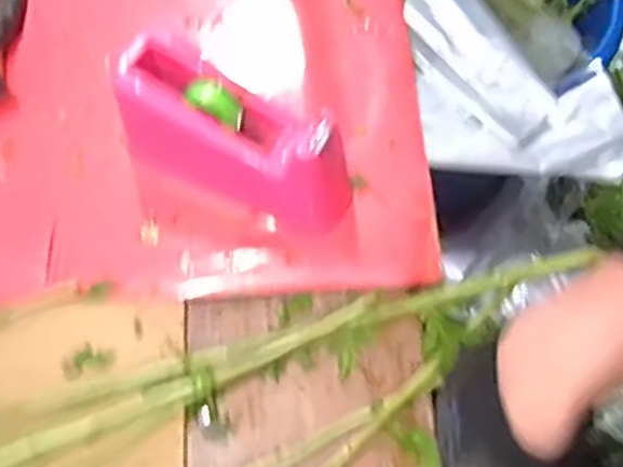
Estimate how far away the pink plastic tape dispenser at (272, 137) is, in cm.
59.1
